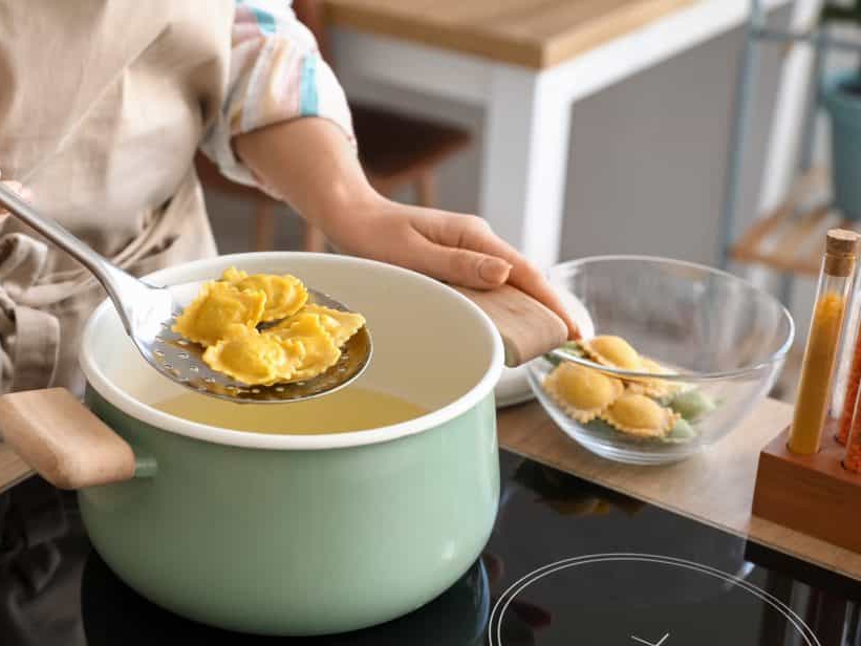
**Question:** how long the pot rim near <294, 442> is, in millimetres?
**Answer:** Approximately 208 mm.

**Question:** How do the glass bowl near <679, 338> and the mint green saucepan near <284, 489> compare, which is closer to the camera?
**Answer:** Pretty sure it's the mint green saucepan.

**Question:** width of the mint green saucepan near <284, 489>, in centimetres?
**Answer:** My estimate is 23.6 cm.

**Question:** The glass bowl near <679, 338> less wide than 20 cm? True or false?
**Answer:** True.

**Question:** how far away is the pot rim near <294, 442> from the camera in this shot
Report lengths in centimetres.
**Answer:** It's roughly 94.9 cm from the lens.

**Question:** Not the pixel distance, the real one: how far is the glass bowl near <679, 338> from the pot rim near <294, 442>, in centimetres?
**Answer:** ~45.7 cm

